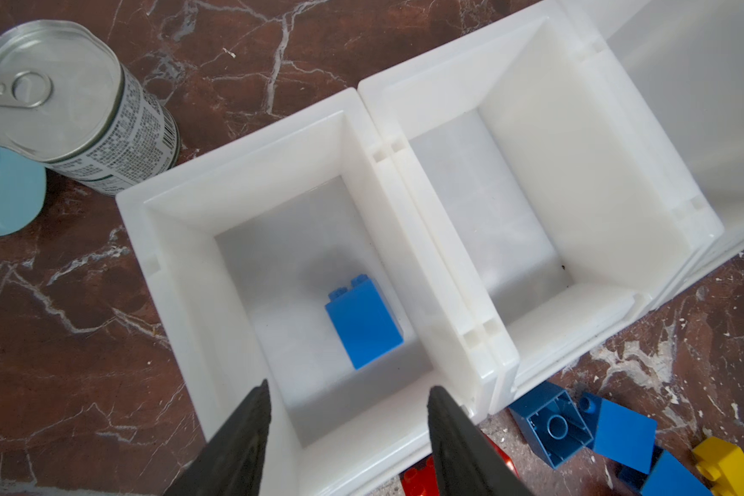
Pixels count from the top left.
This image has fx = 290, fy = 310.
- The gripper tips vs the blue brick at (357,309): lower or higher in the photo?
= Lower.
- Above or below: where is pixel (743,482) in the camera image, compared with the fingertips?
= Below.
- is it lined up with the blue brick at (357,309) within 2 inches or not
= Yes.
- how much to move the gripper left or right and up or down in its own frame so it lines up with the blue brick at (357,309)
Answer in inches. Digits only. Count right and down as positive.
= (0.3, 0.9)
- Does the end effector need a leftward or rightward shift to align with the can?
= left
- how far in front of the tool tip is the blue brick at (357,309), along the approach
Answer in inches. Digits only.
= 2.9
